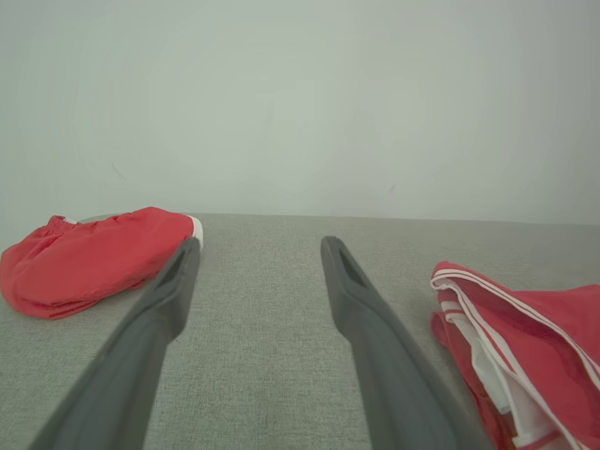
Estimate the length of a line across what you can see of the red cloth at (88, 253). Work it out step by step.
Actual span ≈ 19.0 cm
Edges: (1, 292), (179, 213)
Apparent span = √((179 − 1)² + (292 − 213)²) = 195 px
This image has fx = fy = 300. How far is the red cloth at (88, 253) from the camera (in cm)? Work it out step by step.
Depth = focal length × actual span / apparent span = 300 × 19.0 / 195 = 29.2 cm
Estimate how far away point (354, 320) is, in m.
0.082
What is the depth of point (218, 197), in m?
0.662
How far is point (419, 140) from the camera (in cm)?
60.3
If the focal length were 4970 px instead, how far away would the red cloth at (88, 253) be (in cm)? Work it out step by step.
Depth = focal length × actual span / apparent span = 4970 × 19.0 / 195 = 484.3 cm
